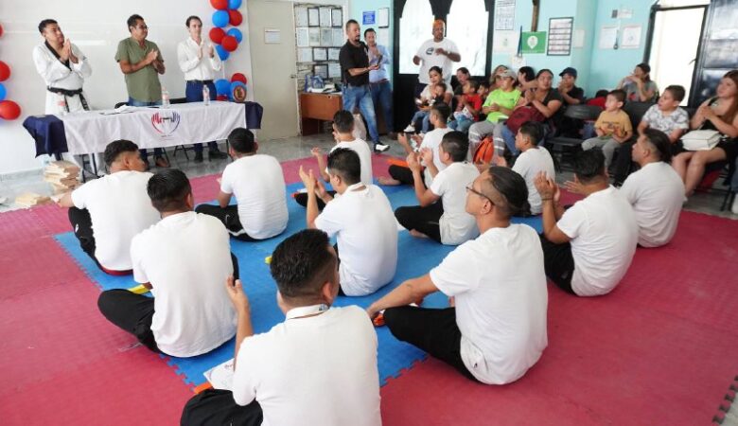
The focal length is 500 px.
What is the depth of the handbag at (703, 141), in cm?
488.3
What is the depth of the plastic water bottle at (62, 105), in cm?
584.4
